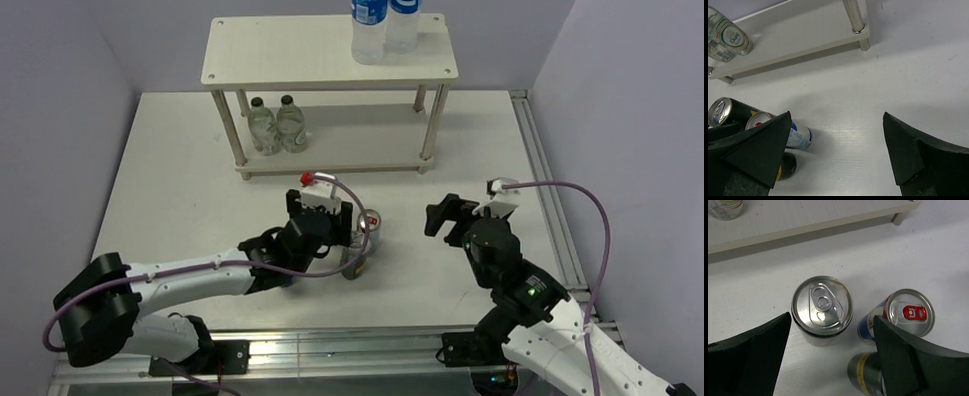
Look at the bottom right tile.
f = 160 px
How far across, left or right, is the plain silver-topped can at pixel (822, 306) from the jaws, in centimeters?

0.7 centimetres left.

